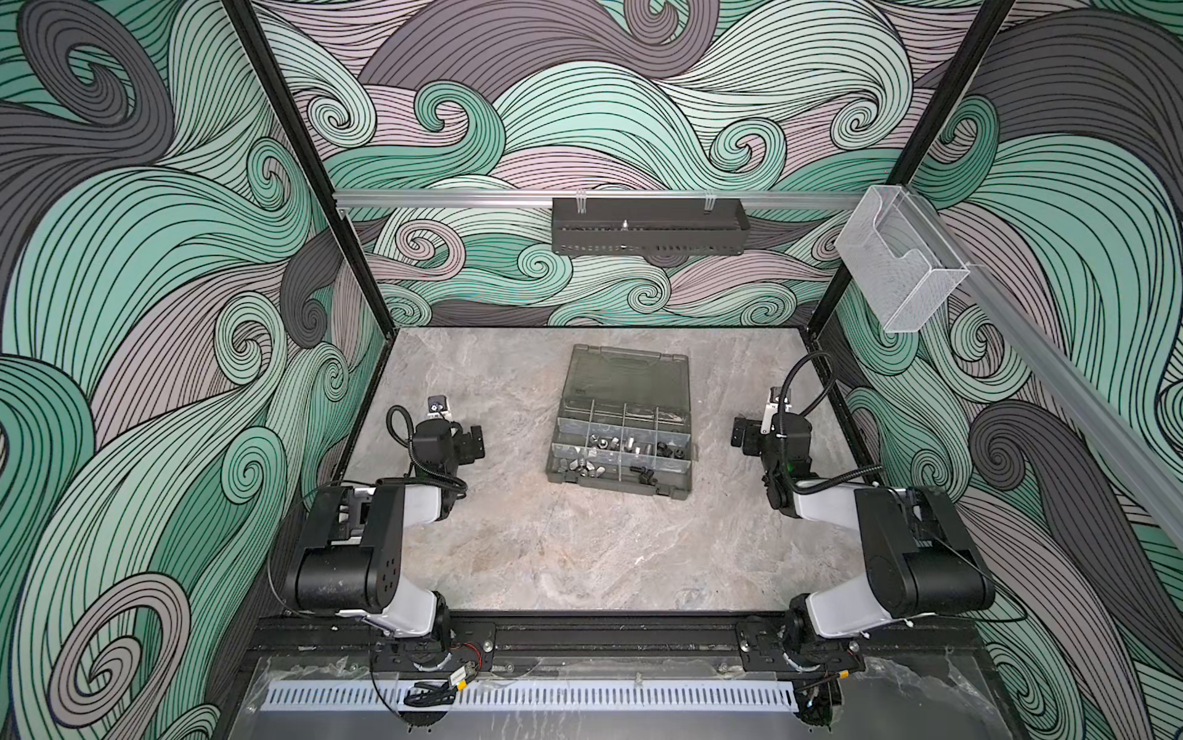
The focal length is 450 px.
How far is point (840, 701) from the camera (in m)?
0.706
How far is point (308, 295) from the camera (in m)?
0.922
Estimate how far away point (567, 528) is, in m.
0.885
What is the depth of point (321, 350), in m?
0.965
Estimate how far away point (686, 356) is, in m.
1.176
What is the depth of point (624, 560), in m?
0.848
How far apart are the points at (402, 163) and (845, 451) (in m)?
1.137
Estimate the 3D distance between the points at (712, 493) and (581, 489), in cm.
27.3
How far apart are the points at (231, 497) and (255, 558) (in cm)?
12.9
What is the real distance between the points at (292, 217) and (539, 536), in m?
0.784
